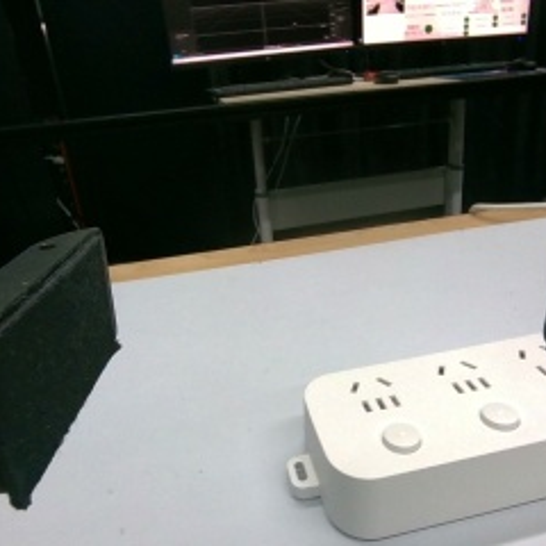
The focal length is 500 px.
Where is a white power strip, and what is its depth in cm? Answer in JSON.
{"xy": [462, 433], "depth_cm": 19.2}
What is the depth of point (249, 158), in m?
1.968
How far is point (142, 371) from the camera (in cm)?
30.9
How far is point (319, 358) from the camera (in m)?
0.308
